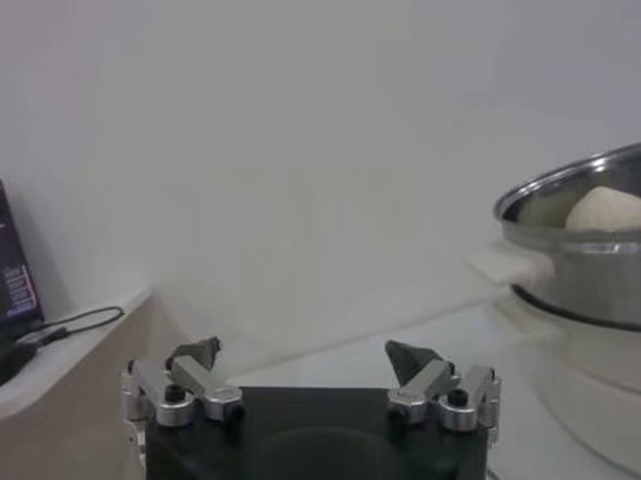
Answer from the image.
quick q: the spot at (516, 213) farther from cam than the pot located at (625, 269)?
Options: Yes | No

Yes

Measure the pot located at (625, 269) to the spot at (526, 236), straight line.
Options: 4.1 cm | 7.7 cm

7.7 cm

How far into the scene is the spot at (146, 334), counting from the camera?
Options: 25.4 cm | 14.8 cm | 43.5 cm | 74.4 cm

74.4 cm

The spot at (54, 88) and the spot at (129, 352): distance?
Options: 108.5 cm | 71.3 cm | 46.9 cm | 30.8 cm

46.9 cm

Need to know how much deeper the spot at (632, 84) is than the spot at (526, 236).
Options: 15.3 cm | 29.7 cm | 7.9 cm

29.7 cm

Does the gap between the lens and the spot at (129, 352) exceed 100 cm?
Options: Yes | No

No

